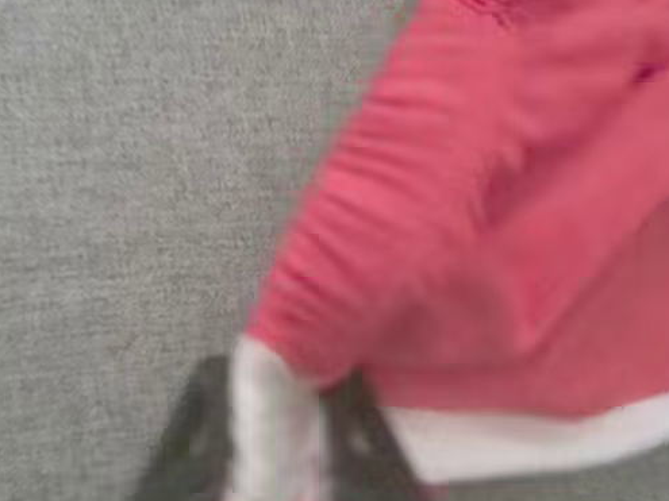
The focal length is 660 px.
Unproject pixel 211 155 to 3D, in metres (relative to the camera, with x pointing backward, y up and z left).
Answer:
(-0.124, 0.018, 0.023)

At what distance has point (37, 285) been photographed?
4.18 inches

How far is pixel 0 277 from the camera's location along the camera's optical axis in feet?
0.342

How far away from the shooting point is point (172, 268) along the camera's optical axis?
4.54 inches

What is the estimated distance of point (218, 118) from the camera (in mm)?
127

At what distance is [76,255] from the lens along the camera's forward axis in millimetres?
110

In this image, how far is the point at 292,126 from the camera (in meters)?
0.133

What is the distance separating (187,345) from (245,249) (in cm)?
2.1

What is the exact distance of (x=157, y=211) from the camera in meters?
0.117

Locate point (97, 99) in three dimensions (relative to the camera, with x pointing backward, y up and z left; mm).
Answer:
(-120, 28, 43)

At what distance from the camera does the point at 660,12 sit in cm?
13.1

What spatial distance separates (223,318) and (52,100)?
0.050 m

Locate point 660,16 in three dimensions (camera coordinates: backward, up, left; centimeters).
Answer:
(-12.9, 4.2, -5.9)

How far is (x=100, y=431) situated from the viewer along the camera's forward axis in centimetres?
10.3
